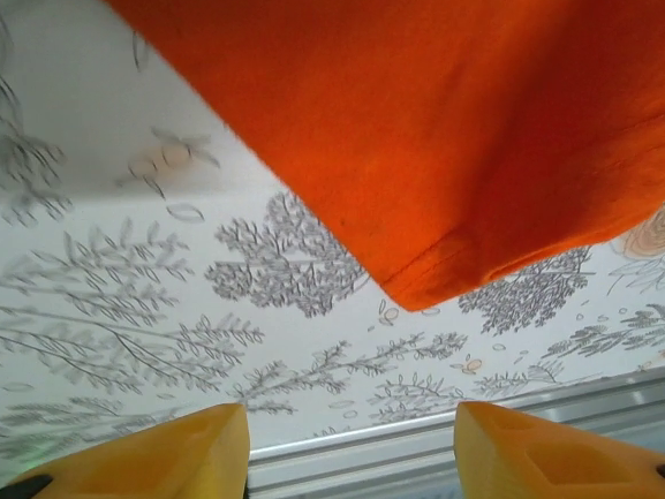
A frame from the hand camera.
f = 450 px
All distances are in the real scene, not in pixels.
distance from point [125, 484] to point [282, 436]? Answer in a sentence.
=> It's about 15 centimetres.
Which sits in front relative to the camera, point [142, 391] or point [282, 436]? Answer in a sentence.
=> That would be point [142, 391].
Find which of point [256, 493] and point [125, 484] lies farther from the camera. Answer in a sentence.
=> It would be point [256, 493].
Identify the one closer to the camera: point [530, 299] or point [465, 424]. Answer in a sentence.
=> Point [465, 424] is the nearer one.
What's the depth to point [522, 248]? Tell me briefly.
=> Approximately 12 centimetres.
